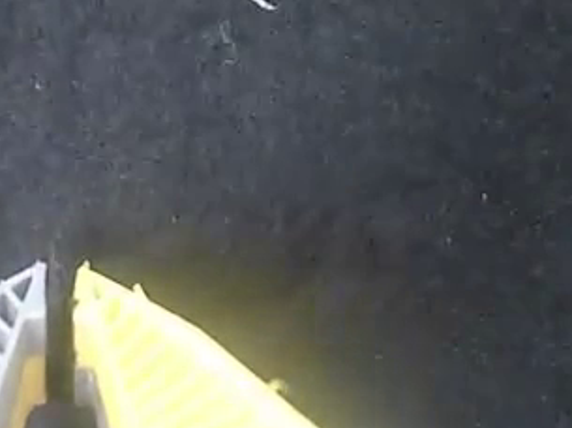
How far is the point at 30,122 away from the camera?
0.132m

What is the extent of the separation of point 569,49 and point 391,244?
0.043m

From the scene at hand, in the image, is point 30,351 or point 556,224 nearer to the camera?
point 30,351

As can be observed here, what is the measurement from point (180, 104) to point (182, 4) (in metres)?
0.016

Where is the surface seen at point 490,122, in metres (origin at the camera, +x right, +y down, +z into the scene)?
(0.032, -0.015, 0.144)

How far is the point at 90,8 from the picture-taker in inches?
5.26

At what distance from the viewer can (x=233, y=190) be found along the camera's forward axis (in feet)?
0.452

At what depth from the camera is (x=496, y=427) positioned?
14.4cm

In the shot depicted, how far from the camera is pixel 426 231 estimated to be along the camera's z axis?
14.2 cm

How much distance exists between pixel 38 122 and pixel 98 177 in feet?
0.043

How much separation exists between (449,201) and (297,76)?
0.031 m

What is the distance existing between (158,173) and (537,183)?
0.060m

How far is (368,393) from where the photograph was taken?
14.1cm

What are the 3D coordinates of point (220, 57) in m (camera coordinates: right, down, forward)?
(-0.010, -0.025, 0.137)

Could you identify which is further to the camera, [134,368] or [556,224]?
[556,224]

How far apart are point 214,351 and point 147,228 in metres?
0.035

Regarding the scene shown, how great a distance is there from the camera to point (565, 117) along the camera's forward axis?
0.146 m

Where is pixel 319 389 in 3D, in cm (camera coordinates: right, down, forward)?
(0.5, 2.7, 14.0)

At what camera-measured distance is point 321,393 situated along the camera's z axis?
5.50 inches

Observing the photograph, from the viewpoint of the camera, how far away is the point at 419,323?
142 millimetres
